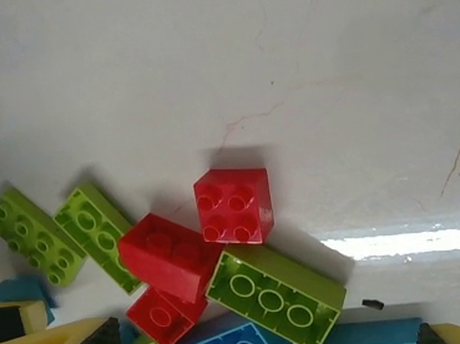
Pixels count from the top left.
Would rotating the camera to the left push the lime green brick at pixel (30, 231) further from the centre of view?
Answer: No
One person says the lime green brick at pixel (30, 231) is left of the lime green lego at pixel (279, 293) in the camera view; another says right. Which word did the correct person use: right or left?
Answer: Left
